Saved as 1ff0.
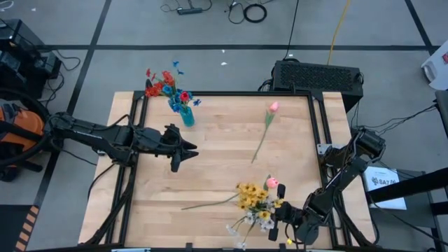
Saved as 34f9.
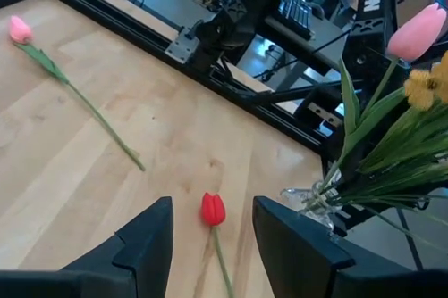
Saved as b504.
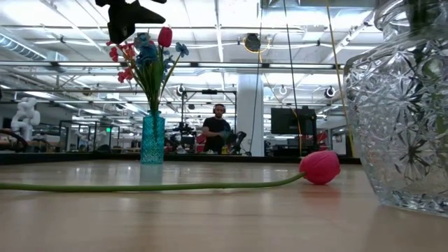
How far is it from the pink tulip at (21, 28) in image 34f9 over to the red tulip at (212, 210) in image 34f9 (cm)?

roughly 42.7 cm

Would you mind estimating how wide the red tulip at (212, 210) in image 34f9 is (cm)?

roughly 3.3 cm

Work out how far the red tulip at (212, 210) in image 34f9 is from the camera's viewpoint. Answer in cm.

roughly 40.9 cm

